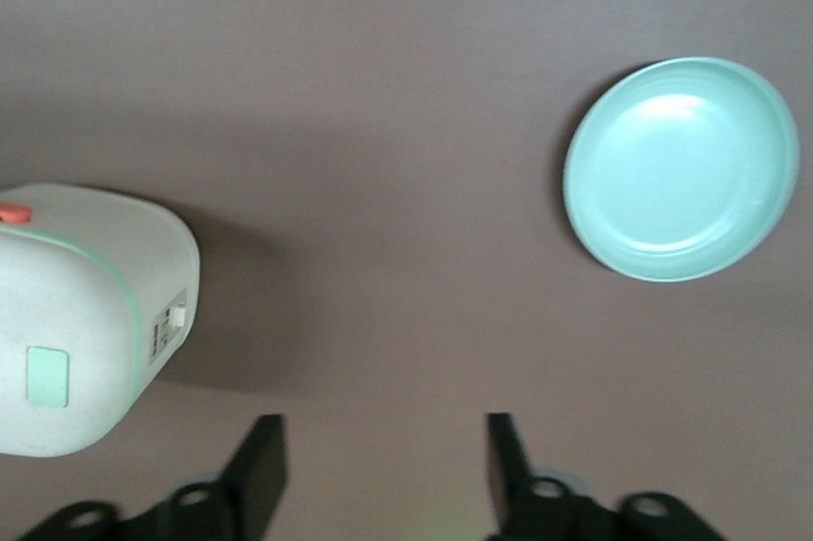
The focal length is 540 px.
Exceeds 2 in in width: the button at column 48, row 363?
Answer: no
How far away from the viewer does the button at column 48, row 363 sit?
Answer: 34.7 cm
